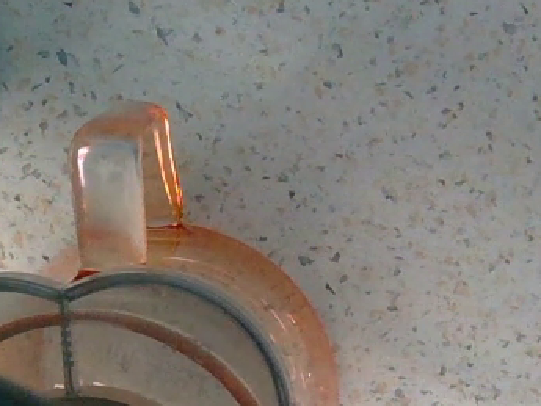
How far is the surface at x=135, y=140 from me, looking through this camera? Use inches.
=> 4.9 inches
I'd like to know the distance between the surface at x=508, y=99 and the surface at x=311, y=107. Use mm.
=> 61 millimeters
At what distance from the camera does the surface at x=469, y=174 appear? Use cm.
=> 19.3 centimeters
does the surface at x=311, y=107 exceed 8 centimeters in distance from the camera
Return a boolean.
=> true
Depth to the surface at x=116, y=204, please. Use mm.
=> 126 millimeters
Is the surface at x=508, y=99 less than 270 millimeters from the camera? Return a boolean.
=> true
